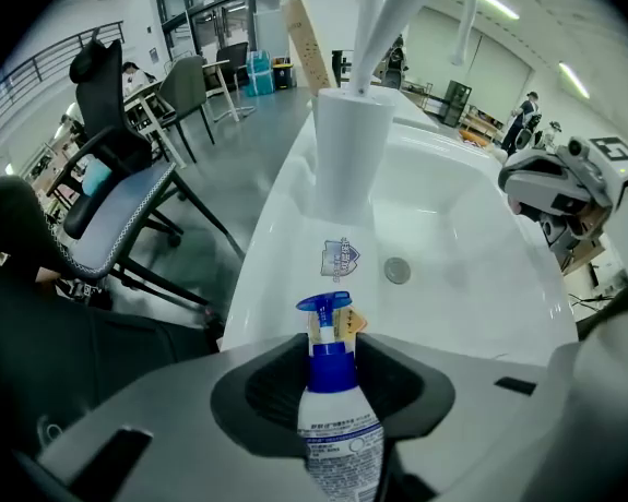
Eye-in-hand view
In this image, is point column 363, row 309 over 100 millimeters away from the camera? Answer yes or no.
yes
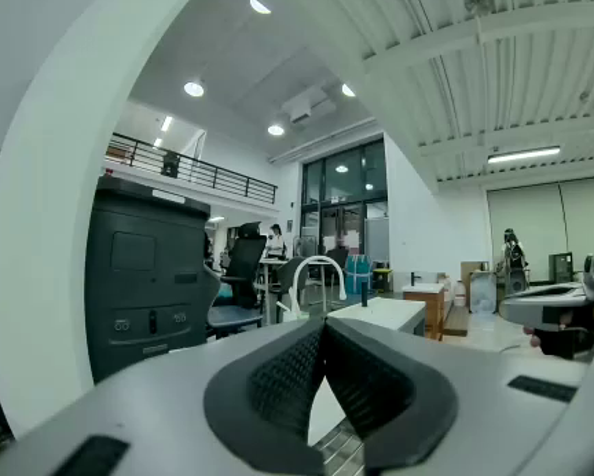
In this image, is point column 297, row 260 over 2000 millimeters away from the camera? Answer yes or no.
yes
